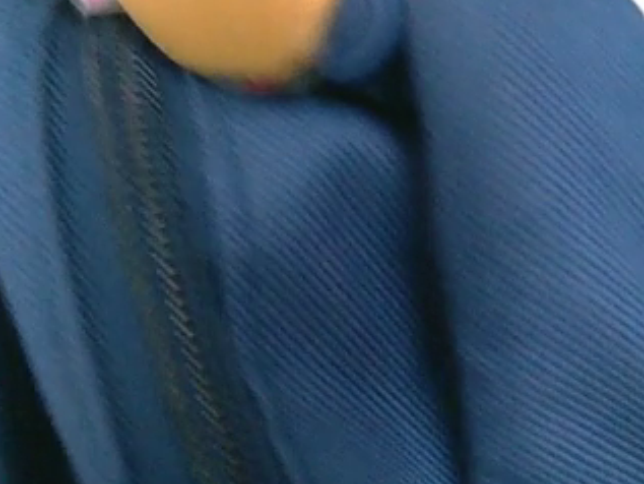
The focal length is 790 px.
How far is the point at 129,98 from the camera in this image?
0.299 ft

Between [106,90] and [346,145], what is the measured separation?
28mm

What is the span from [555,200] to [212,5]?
41mm

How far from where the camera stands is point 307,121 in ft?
0.296

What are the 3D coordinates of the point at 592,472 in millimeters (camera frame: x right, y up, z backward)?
(30, -25, -86)

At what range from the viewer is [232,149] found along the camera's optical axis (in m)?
0.089

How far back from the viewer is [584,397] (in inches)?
3.37

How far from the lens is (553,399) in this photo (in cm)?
8.6

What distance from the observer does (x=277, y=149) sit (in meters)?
0.089

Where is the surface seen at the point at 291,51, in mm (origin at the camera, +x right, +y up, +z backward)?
(-3, 19, -79)

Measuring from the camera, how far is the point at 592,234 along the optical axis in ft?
0.280

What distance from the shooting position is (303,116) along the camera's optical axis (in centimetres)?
9.0

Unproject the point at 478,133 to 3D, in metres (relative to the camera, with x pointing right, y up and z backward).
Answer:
(0.017, 0.012, -0.086)

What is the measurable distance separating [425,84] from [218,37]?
23mm

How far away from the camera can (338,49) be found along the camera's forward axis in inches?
3.23
